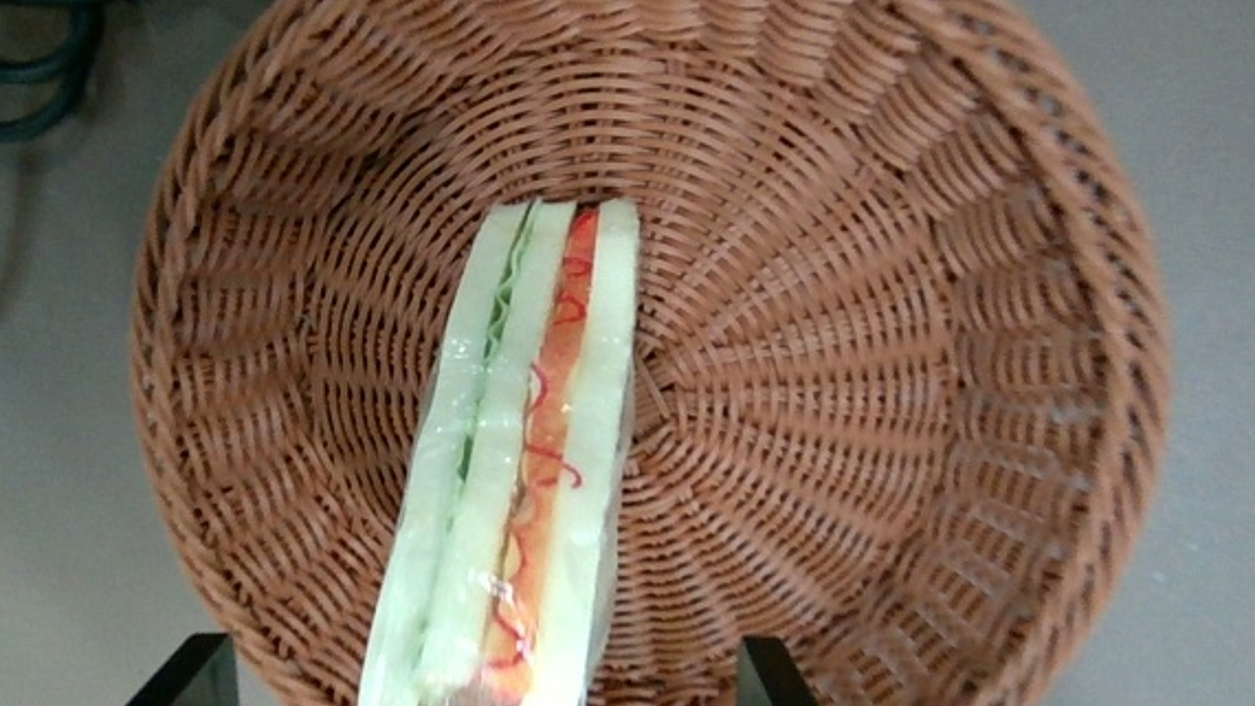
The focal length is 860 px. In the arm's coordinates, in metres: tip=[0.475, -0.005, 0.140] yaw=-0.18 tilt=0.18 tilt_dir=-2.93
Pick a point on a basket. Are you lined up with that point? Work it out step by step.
Basket: at (904, 278)
Where the gripper would land: (533, 558)
Gap right in the picture ≈ 0.100 m
Gap up in the picture ≈ 0.056 m
Picture right, in the arm's axes = (cos(yaw), sin(yaw)) = (cos(-0.18), sin(-0.18)) = (0.984, -0.179)
Picture up, in the arm's axes = (-sin(yaw), cos(yaw)) = (0.179, 0.984)
Move = gap right × picture right + gap up × picture up = 0.100 × (0.984, -0.179) + 0.056 × (0.179, 0.984) = (0.108, 0.037) m
Target = tip + move = (0.475, -0.005) + (0.108, 0.037) = (0.583, 0.032) m
Length of the move = √(0.108² + 0.037²) = 0.114 m
Lined up (within 0.02 m)? 0.114 ≥ 0.02, so no
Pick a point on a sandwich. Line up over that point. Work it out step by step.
Sandwich: at (511, 476)
Where the gripper would land: (533, 558)
Gap right in the picture ≈ -0.008 m
Gap up in the picture ≈ 0.016 m
Picture right, in the arm's axes = (cos(yaw), sin(yaw)) = (cos(-0.18), sin(-0.18)) = (0.984, -0.179)
Picture up, in the arm's axes = (-sin(yaw), cos(yaw)) = (0.179, 0.984)
Move = gap right × picture right + gap up × picture up = -0.008 × (0.984, -0.179) + 0.016 × (0.179, 0.984) = (-0.005, 0.017) m
Target = tip + move = (0.475, -0.005) + (-0.005, 0.017) = (0.470, 0.012) m
Length of the move = √((-0.005)² + 0.017²) = 0.018 m
Lined up already (within 0.02 m)? 0.018 < 0.02, so yes
